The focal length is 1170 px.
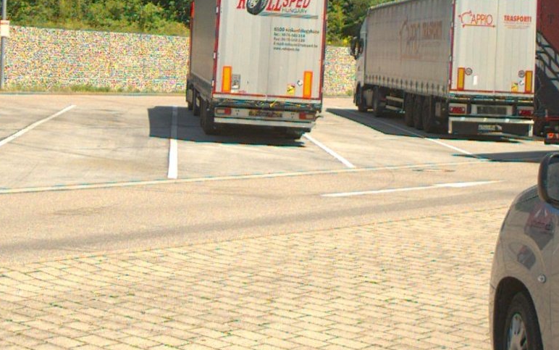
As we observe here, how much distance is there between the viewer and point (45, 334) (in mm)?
6583

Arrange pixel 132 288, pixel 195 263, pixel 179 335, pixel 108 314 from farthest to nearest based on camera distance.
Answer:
1. pixel 195 263
2. pixel 132 288
3. pixel 108 314
4. pixel 179 335

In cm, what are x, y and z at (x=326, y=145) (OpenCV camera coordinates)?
(108, -66, 2753)

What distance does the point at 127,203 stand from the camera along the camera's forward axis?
1453 cm

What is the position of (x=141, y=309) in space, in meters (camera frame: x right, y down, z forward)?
(-0.85, 0.79, 7.19)

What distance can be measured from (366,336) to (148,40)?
159ft

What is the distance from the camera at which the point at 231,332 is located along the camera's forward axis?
6743 mm

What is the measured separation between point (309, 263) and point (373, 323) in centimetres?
212

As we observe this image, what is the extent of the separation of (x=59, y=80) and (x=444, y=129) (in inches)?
787

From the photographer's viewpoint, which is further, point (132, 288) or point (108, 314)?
point (132, 288)

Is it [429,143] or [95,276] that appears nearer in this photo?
[95,276]

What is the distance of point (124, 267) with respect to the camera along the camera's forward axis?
343 inches

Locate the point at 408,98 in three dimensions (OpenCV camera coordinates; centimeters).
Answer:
(415, -238, 3823)

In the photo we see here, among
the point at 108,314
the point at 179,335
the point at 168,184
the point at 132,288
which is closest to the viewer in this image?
the point at 179,335

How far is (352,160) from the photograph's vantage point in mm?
24121

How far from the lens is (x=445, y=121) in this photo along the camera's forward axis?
3441 cm

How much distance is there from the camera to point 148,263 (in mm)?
8869

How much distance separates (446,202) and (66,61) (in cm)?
3713

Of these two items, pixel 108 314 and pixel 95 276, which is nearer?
pixel 108 314

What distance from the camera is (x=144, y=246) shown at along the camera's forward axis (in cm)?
1063

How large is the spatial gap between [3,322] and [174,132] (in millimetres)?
22769

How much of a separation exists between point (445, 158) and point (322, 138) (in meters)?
5.08

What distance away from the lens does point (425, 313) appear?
764 centimetres
